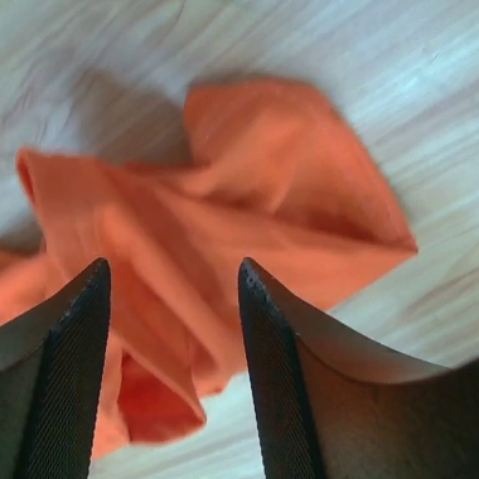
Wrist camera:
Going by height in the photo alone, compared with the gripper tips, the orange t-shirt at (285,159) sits higher.
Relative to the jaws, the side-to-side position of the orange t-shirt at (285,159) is 0.05 metres right.
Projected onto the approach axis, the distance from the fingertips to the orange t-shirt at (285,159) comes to 0.07 metres.
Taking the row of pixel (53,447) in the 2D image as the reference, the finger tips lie above it.
